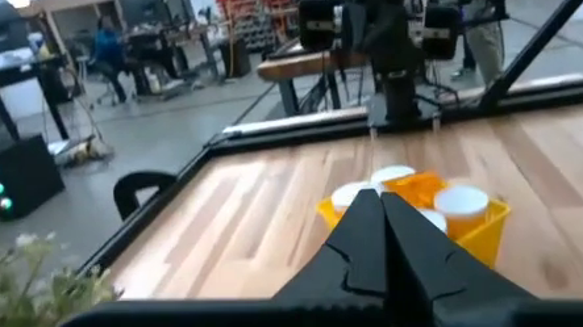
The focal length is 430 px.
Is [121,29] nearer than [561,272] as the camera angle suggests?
No

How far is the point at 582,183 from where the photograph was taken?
0.441 m

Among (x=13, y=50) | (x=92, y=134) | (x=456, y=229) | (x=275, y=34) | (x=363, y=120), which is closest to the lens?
(x=456, y=229)

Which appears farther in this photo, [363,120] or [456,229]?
[363,120]

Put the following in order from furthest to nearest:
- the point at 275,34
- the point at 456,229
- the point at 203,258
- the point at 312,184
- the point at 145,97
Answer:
the point at 145,97 → the point at 275,34 → the point at 312,184 → the point at 203,258 → the point at 456,229

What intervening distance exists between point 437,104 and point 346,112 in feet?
0.647

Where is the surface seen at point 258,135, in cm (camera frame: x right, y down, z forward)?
(-6.1, -5.5, 85.0)

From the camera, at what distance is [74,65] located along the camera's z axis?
196.03 inches

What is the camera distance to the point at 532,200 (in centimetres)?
43.8

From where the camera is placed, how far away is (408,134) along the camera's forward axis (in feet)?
2.300

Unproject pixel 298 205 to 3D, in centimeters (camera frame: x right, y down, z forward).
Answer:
(1.1, 5.5, 56.8)

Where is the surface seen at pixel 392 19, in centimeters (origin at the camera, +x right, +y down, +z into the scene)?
(11.1, -15.8, 44.9)

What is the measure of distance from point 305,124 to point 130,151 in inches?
133.00

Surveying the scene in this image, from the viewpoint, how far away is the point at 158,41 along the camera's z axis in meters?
5.012

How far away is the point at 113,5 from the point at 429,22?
5145 mm

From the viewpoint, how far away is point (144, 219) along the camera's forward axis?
619mm

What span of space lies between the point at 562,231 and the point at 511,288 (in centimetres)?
39.4

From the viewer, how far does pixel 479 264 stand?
0.218 feet

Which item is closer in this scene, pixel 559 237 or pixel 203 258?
pixel 559 237

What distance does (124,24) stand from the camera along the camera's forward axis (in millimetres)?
4954

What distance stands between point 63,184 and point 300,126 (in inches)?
137.20

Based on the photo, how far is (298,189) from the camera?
61.0cm

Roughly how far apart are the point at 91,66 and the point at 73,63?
0.582ft
